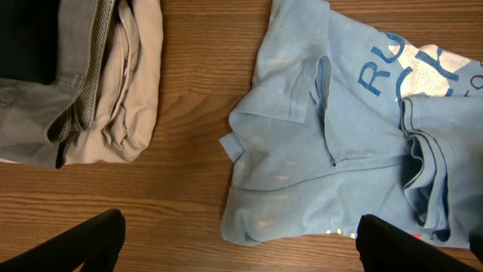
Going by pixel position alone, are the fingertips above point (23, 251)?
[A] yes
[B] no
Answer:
[A] yes
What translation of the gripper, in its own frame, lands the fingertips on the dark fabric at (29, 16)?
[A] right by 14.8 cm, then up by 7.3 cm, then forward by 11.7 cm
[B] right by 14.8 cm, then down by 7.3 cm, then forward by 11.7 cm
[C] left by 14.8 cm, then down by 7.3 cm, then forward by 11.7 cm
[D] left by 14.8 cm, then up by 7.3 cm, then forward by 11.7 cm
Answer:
[D] left by 14.8 cm, then up by 7.3 cm, then forward by 11.7 cm
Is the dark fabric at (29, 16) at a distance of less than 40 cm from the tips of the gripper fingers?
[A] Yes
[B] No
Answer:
[A] Yes
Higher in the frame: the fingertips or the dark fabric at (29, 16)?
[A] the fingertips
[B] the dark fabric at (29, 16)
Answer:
[B] the dark fabric at (29, 16)
